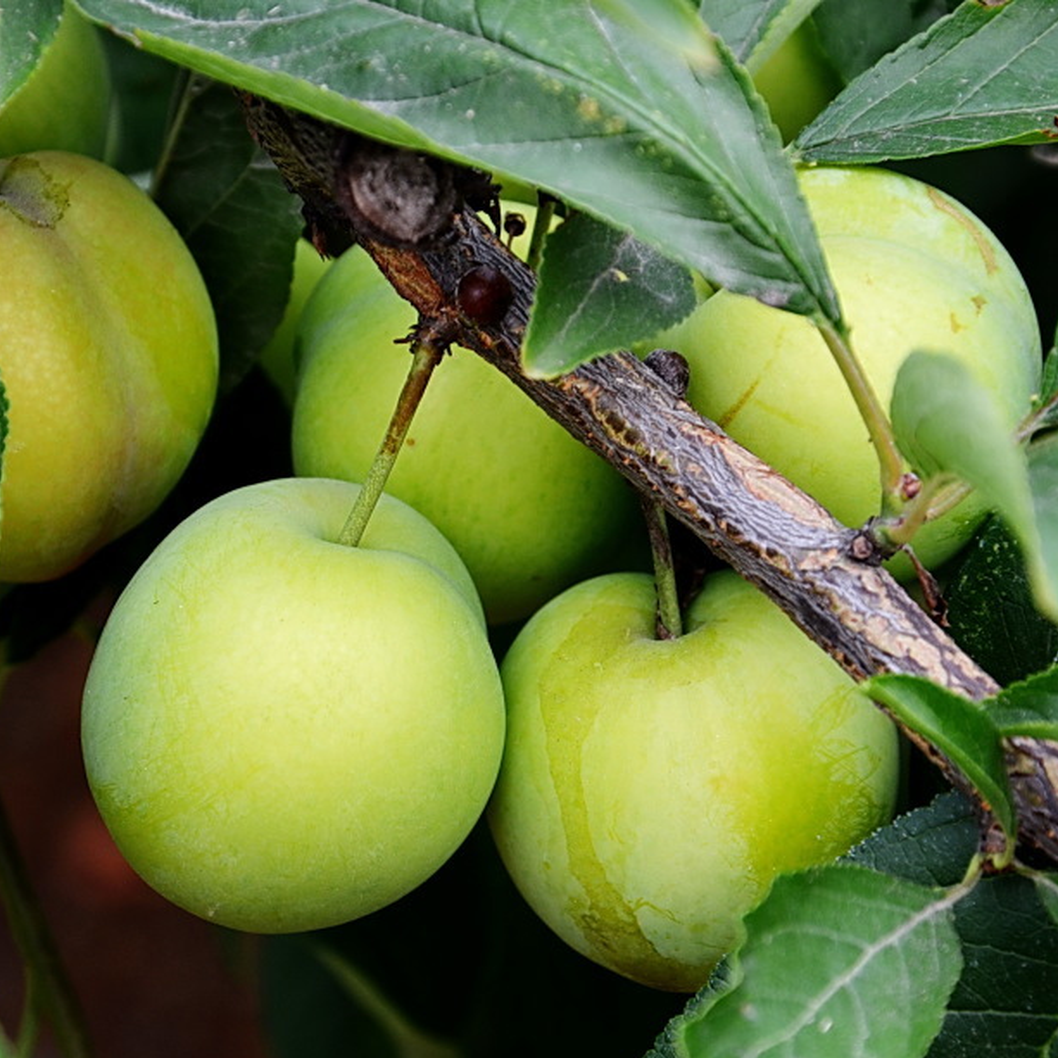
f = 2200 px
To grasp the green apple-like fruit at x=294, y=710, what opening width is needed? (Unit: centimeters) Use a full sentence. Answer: In reality, the green apple-like fruit at x=294, y=710 is 4.5 centimeters wide.
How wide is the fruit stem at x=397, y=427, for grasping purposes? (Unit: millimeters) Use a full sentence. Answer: The fruit stem at x=397, y=427 is approximately 2 millimeters in width.
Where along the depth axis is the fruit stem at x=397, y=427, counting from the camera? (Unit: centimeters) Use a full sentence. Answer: The z-distance from the camera to the fruit stem at x=397, y=427 is 24.2 centimeters.
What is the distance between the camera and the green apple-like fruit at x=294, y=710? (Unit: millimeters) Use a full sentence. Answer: Seen from the camera, the green apple-like fruit at x=294, y=710 lies at a depth of 232 millimeters.
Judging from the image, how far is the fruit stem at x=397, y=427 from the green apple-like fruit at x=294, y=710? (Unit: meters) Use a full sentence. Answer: Going straight from the fruit stem at x=397, y=427 to the green apple-like fruit at x=294, y=710 covers 0.034 meters.
